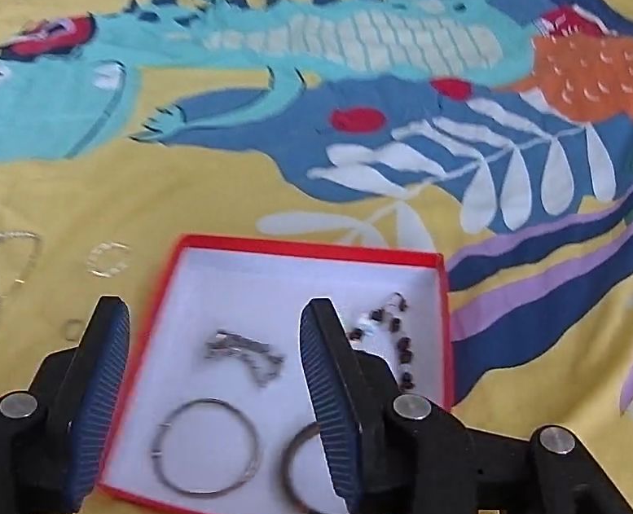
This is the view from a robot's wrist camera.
Check whether the spot at (x=604, y=1) lies at a greater depth than the spot at (x=547, y=382). Answer in JSON.
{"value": true}
Check whether the spot at (x=394, y=436) lies at a greater depth than the dinosaur-print cover at (x=285, y=51). Answer in JSON.
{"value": false}
Check whether the silver watch at (x=246, y=354) lies at a greater depth than the spot at (x=469, y=237). Answer in JSON.
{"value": false}
Check whether the red-rimmed white box at (x=309, y=251) lies at a greater depth than the spot at (x=481, y=11). Answer in JSON.
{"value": false}
Check whether the spot at (x=73, y=220) lies at a greater depth than the spot at (x=573, y=59). Answer in JSON.
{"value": false}
Please estimate how far the red-rimmed white box at (x=309, y=251) lies from the dinosaur-print cover at (x=285, y=51). (Unit: centimeters) Answer in JSON.
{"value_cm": 39.7}
